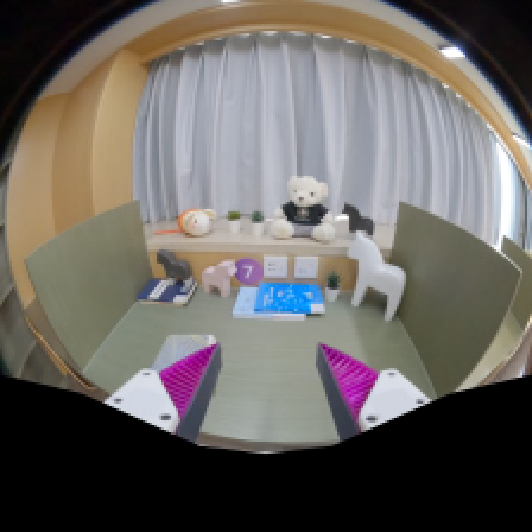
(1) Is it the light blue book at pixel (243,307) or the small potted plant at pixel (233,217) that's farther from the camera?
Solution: the small potted plant
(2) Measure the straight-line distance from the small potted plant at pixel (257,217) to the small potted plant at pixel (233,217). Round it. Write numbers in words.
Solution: twelve centimetres
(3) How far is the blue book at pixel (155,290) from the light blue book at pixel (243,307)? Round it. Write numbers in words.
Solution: thirty-eight centimetres
